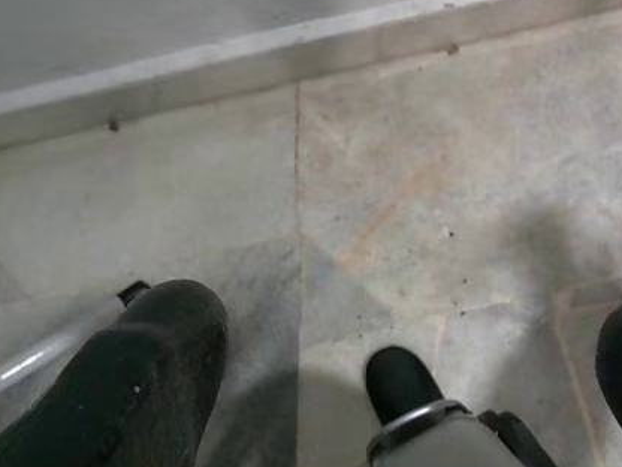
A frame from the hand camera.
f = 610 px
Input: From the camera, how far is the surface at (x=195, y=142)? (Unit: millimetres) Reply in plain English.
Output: The camera is 717 millimeters from the surface at (x=195, y=142).
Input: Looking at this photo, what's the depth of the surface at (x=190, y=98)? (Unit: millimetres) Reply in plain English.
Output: Looks like 708 millimeters.
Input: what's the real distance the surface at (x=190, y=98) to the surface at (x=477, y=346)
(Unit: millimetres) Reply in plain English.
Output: About 422 millimeters, straight-line.
